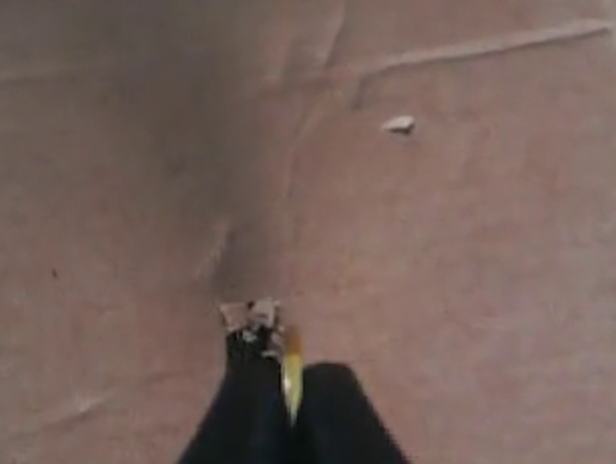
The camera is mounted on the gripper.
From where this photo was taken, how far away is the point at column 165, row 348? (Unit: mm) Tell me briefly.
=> Roughly 154mm.
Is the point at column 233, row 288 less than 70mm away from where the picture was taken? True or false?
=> false
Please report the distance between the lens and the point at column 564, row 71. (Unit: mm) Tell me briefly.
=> That's 166mm.
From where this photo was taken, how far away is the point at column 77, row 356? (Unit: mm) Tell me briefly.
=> Looks like 153mm.
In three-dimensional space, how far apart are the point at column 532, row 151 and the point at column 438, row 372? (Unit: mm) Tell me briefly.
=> I'd say 39mm.
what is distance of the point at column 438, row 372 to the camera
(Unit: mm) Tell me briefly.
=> It's about 158mm away.
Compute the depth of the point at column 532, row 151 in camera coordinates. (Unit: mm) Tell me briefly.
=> 164mm, roughly.
